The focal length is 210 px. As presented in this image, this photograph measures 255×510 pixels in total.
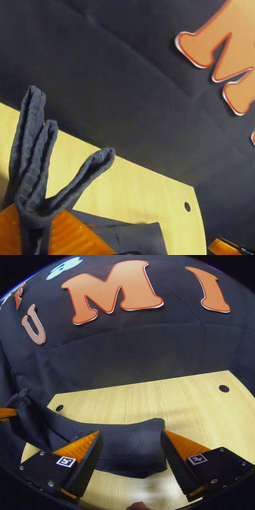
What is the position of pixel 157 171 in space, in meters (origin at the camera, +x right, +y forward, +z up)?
(0.137, 0.834, -0.199)

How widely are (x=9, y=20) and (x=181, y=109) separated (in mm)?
499

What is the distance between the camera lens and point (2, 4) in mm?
318

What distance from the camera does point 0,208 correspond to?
314mm

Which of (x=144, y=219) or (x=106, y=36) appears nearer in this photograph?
(x=106, y=36)

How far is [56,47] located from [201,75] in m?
0.36

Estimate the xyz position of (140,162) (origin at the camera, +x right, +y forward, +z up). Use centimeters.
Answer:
(5.4, 77.8, -15.0)

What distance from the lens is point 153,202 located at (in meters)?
0.73

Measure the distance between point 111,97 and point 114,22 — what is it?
216 mm

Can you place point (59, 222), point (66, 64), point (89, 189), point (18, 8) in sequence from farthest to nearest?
point (89, 189) > point (66, 64) > point (18, 8) > point (59, 222)

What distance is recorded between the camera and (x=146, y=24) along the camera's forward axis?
0.40 metres

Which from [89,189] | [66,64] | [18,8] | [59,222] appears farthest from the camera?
[89,189]

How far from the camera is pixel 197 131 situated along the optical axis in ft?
2.03

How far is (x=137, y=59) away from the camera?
448 millimetres

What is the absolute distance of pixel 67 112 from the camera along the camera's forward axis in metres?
0.56

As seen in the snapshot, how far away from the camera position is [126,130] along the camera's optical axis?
2.057 ft

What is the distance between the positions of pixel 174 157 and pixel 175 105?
27.4cm

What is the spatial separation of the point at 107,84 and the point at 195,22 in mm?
282

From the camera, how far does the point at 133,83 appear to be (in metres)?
0.49

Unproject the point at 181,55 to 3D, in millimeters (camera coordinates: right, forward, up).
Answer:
(141, 445, 178)

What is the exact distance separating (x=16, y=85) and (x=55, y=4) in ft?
0.90

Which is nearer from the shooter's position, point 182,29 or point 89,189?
point 182,29

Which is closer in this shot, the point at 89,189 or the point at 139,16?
the point at 139,16
